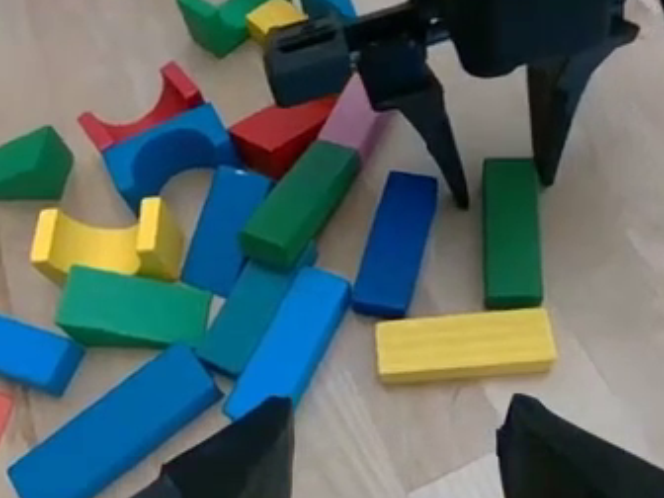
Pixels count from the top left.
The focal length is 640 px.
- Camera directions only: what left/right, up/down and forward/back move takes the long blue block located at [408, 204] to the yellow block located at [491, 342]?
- 30 mm to the right / 63 mm down / 37 mm back
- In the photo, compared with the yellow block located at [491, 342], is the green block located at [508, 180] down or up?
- up
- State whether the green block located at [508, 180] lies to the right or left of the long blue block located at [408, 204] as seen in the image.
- right
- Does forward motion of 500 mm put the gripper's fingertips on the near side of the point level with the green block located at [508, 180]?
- no
